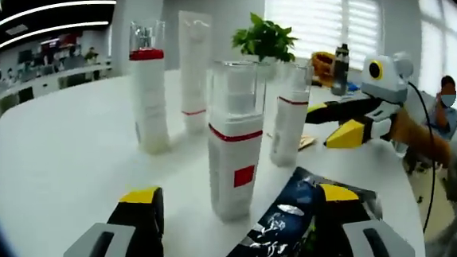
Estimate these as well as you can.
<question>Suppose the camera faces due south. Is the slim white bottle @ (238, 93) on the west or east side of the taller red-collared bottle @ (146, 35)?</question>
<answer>west</answer>
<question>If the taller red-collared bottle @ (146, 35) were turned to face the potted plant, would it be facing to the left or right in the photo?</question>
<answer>right</answer>
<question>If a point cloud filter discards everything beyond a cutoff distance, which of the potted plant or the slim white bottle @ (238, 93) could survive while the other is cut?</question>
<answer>the slim white bottle</answer>
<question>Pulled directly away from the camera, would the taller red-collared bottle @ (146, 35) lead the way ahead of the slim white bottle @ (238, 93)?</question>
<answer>yes</answer>
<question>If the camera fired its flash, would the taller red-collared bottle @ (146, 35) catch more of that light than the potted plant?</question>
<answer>yes</answer>
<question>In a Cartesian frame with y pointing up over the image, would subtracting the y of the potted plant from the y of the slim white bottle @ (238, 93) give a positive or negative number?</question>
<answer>negative</answer>
